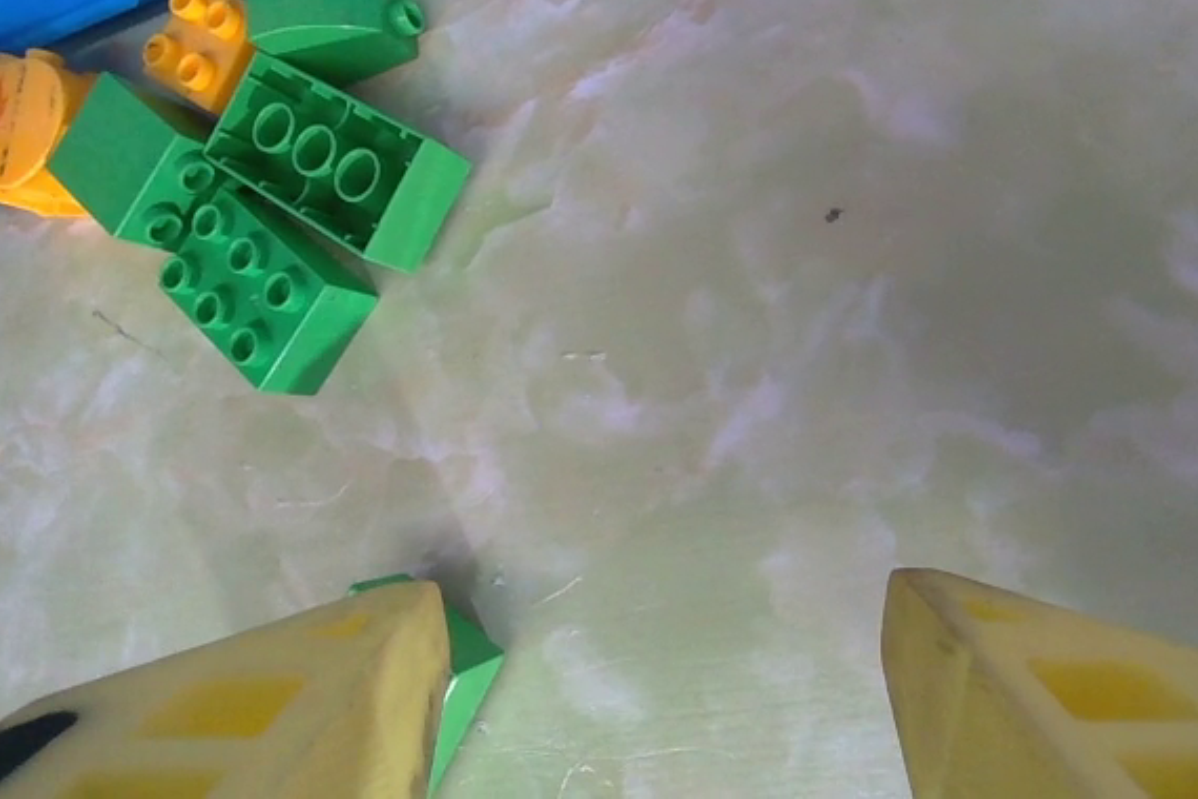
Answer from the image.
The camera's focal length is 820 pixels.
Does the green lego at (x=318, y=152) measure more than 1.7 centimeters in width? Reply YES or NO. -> YES
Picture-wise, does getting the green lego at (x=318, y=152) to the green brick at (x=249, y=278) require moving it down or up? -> Down
